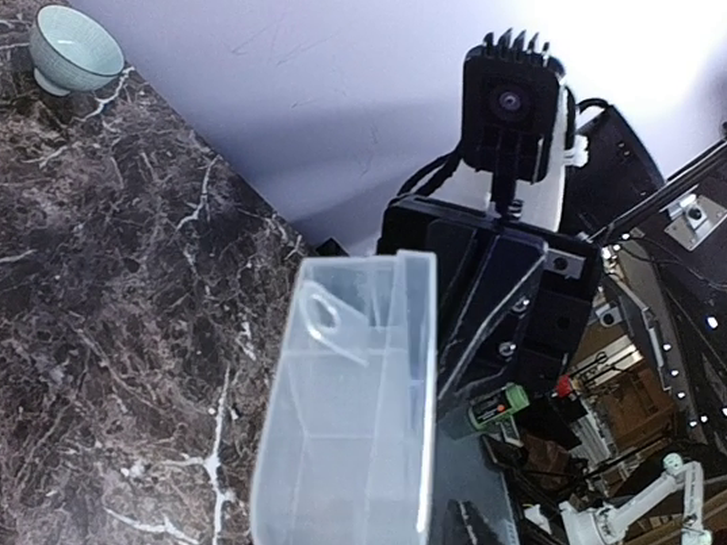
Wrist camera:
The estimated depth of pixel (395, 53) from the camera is 61.1 centimeters.
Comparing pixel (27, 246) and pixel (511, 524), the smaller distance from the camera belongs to pixel (27, 246).
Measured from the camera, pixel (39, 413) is 22.3 centimeters away.
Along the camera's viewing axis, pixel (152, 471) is 26.9 centimeters out.
